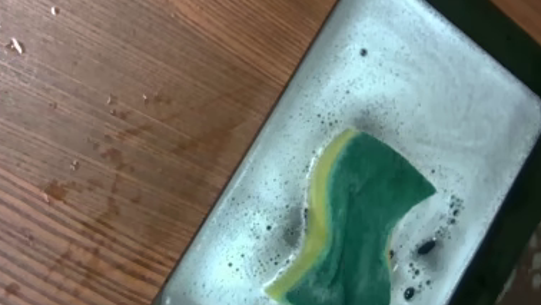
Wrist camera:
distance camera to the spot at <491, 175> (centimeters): 31.6
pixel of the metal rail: not in this picture
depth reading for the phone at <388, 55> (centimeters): can't see any phone
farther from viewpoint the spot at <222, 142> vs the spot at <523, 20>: spot at <523, 20>
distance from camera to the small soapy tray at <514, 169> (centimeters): 31.9
